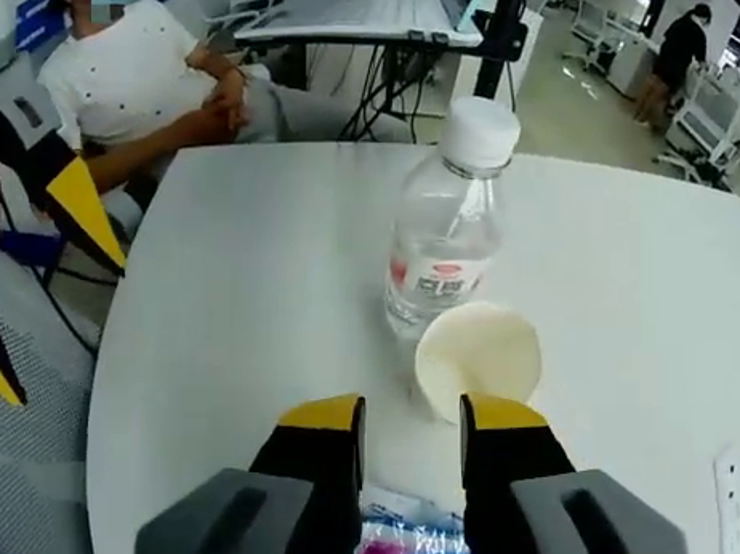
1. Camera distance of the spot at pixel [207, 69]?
In camera coordinates, the spot at pixel [207, 69] has a depth of 25.8 in.
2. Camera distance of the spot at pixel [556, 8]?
In camera coordinates, the spot at pixel [556, 8] has a depth of 122.4 in.
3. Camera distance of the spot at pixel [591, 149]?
In camera coordinates, the spot at pixel [591, 149] has a depth of 73.0 in.
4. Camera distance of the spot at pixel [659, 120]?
In camera coordinates, the spot at pixel [659, 120] has a depth of 83.6 in.
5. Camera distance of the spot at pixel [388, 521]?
In camera coordinates, the spot at pixel [388, 521] has a depth of 6.7 in.
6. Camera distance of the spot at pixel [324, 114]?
In camera coordinates, the spot at pixel [324, 114] has a depth of 30.3 in.
